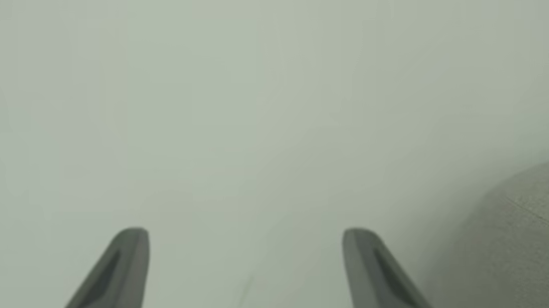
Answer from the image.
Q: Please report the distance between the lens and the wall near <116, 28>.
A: The wall near <116, 28> sits about 416 mm away.
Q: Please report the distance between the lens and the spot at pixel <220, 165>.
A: The spot at pixel <220, 165> sits about 509 mm away.
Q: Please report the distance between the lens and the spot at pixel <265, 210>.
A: The spot at pixel <265, 210> sits about 555 mm away.
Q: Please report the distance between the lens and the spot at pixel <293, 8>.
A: The spot at pixel <293, 8> sits about 480 mm away.
